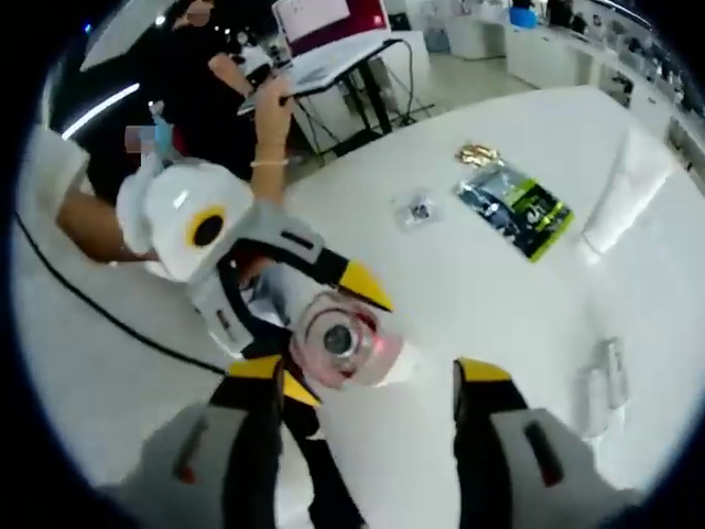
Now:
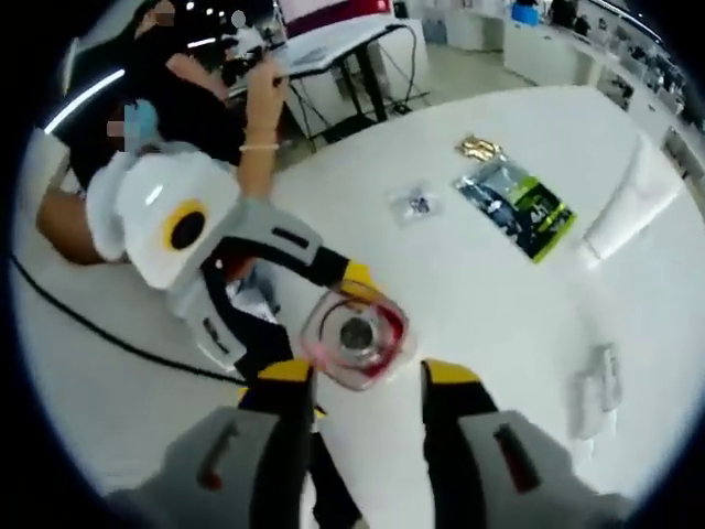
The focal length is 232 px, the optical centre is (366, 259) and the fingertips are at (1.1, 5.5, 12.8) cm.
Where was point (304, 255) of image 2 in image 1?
[309, 255]
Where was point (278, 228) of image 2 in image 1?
[286, 231]
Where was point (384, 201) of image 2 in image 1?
[388, 209]
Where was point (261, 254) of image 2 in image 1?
[271, 254]
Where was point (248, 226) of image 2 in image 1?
[259, 229]
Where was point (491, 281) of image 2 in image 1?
[490, 281]
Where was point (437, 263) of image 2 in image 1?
[437, 266]
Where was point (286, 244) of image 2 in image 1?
[293, 245]
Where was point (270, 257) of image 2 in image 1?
[279, 257]
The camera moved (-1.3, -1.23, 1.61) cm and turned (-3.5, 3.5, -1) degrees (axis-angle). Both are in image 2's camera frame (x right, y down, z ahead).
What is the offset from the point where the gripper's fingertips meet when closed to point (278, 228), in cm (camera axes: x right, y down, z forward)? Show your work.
In image 1: (286, 231)
Lens distortion: small
Without the rotation = (286, 231) rotated by (3.5, -3.5, 1) degrees = (270, 214)
Parallax in y = 214 - 228 = -14 px
Pixels from centre = 214 - 259 = -45 px
Depth = (focal length * move down - pixels from centre * move ahead) / parallax = (232 * (-1.23) - (-45) * 1.61) / (-14) = (-285.36 - (-72.45)) / (-14) = -212.91 / (-14) = 15.2 cm
Right of the camera: about -6.1 cm
Down from the camera: about -2.1 cm
Offset = (right, down, depth) - fingertips = (-6.1, -2.1, 15.2) - (1.1, 5.5, 12.8) = (-7.2, -7.6, 2.4) cm
Is that point where the fingertips would close? no
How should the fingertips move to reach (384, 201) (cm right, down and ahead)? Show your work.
In image 1: (388, 209)
Lens distortion: small
Without the rotation = (388, 209) rotated by (3.5, -3.5, 1) degrees = (375, 194)
Parallax in x = 375 - 384 = -9 px, too small to triangulate
Depth by eye: about 31.5 cm
Right of the camera: about 2.5 cm
Down from the camera: about -8.1 cm
Offset = (right, down, depth) - fingertips = (2.5, -8.1, 31.5) - (1.1, 5.5, 12.8) = (1.4, -13.6, 18.7) cm
Is that point where the fingertips would close? no
